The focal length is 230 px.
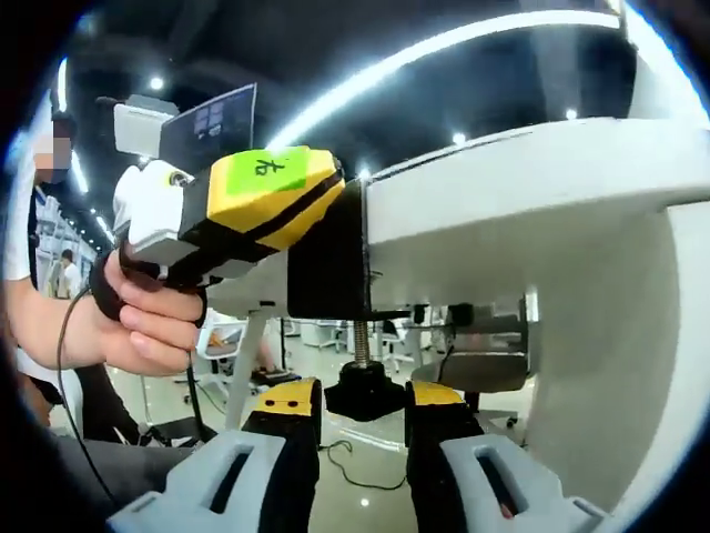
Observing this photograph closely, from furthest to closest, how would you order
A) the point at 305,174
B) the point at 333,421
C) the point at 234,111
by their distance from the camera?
the point at 333,421 > the point at 234,111 > the point at 305,174

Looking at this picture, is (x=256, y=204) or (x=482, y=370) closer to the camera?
(x=256, y=204)

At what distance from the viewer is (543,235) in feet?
0.205

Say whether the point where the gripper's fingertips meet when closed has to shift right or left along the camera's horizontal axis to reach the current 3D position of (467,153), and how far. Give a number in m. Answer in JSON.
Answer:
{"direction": "right", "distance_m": 0.021}

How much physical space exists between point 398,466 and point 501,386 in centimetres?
53.9

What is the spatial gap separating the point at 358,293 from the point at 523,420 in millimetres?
1380

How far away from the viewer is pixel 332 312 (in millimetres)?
87

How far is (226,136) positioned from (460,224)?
1.039 metres

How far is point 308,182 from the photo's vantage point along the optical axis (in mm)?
84

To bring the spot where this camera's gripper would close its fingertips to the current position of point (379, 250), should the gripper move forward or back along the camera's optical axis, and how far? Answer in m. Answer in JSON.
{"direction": "back", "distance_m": 0.040}

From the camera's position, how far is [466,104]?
2078 mm

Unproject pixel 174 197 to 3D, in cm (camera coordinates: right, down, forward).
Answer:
(-8.8, -3.2, 7.7)

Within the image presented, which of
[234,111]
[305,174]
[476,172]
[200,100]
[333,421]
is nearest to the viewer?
[476,172]

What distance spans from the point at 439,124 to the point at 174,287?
3.142 metres

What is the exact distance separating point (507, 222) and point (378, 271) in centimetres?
6.7

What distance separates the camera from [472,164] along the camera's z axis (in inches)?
2.46

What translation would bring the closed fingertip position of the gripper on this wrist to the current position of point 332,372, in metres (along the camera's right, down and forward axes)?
(-0.356, 1.006, 2.066)

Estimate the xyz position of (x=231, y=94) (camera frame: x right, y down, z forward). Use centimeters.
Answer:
(-57.9, -74.2, 67.4)

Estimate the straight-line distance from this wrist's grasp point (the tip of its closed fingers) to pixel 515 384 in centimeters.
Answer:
84.8

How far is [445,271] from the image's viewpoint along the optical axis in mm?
109

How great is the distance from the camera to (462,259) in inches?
3.71

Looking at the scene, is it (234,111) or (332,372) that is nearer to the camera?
(234,111)

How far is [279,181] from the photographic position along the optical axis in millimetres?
80

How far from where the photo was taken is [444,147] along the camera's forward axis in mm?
2826

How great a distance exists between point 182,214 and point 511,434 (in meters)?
1.308

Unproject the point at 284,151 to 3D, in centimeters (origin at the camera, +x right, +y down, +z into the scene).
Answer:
(-3.3, -4.7, 8.3)
